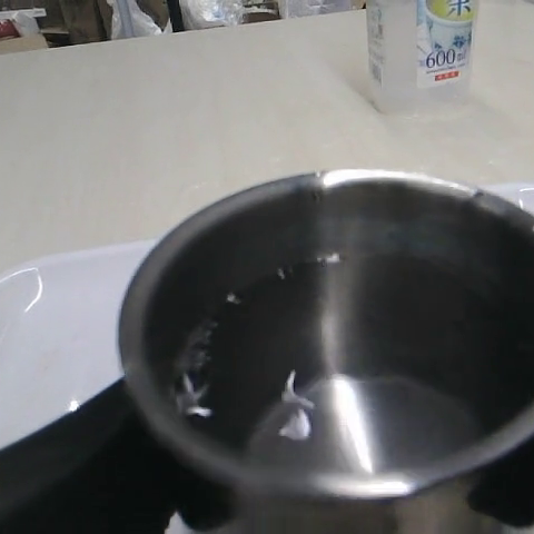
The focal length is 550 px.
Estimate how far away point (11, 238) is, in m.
0.275
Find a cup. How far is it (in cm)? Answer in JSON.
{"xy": [362, 333], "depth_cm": 13.7}
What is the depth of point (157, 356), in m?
0.091
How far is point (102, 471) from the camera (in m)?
0.076
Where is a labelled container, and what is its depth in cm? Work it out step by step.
Location: (423, 49)
Endpoints: (368, 56), (471, 56)
Apparent span = 471 − 368 = 103 px
True span ≈ 6.7 cm
Distance = focal length × true span / apparent span = 550 × 6.7 / 103 = 35.8 cm
